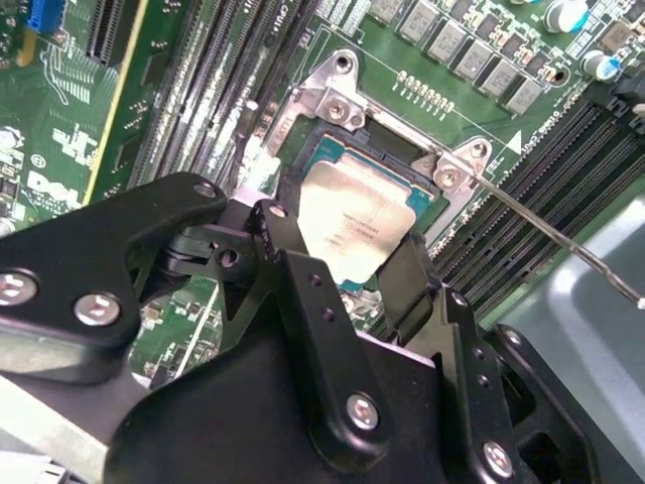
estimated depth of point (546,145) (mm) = 140
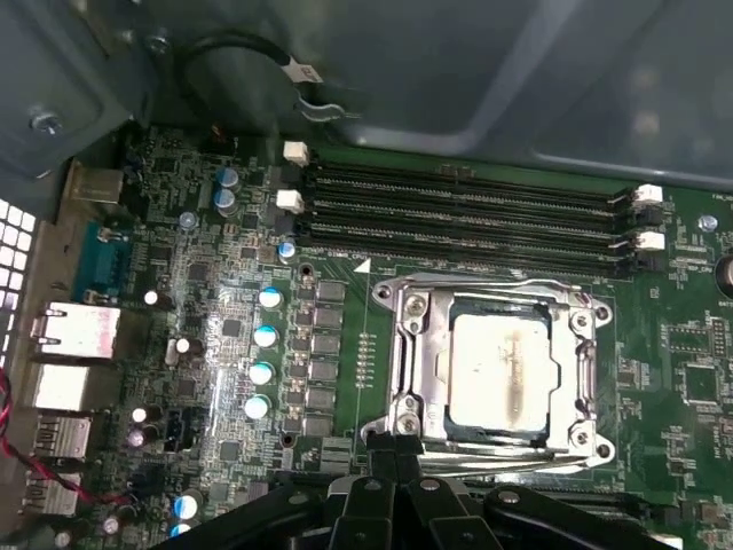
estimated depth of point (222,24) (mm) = 137
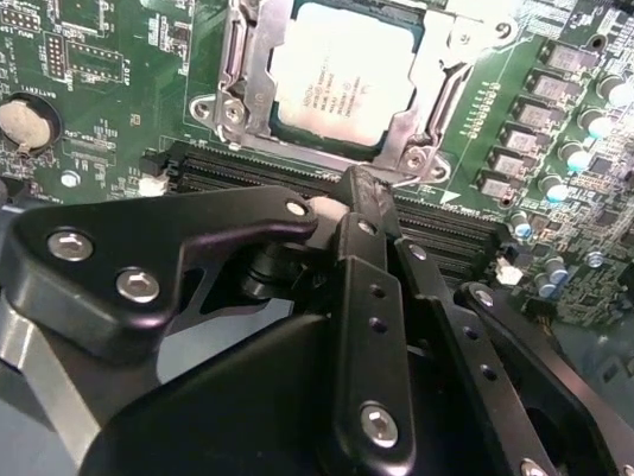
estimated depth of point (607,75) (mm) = 158
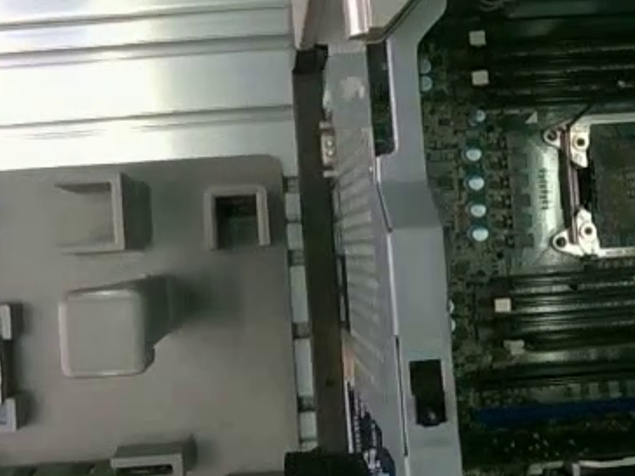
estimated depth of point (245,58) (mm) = 375
